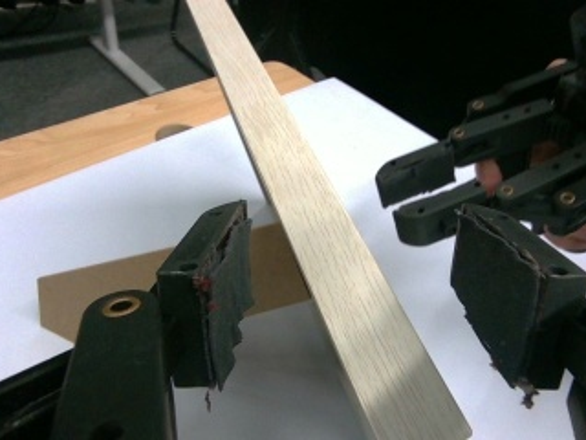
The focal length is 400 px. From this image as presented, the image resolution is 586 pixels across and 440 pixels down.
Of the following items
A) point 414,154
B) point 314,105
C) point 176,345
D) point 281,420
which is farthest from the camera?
point 314,105

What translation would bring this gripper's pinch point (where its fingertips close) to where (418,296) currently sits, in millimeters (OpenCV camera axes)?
(92, 58, 226)

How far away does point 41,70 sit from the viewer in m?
1.56

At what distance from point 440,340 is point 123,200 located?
0.964ft

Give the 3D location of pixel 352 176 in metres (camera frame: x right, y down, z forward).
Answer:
(0.066, -0.047, 0.436)

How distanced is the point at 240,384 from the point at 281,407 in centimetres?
3.1

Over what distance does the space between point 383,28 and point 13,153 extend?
3.469 ft

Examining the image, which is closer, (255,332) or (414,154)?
(414,154)

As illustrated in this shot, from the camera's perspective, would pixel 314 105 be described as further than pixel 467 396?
Yes

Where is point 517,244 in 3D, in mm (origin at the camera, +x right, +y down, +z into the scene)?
(45, 5, 77)

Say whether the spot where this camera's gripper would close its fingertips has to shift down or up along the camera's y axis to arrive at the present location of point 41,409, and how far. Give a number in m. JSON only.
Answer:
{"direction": "down", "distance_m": 0.021}

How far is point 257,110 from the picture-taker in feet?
0.45

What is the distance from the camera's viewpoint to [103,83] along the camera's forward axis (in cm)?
156.6

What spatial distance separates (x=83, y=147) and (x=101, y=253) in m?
0.16

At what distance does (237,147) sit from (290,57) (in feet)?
3.97

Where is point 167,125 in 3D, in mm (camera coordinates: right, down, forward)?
(-146, -111, 475)

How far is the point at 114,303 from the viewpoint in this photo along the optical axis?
0.07 meters

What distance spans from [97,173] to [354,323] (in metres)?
0.36

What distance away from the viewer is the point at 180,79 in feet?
5.49

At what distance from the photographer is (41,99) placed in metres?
1.44

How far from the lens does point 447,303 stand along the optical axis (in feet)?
1.11

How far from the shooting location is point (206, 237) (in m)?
0.09

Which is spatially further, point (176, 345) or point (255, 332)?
point (255, 332)

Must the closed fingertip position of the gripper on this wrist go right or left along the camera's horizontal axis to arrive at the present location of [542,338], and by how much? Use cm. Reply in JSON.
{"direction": "right", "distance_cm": 3.0}

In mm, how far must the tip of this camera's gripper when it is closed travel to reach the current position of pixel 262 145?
41

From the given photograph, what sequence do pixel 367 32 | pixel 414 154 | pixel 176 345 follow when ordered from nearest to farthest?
pixel 176 345
pixel 414 154
pixel 367 32

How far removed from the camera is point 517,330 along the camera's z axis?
0.246 ft
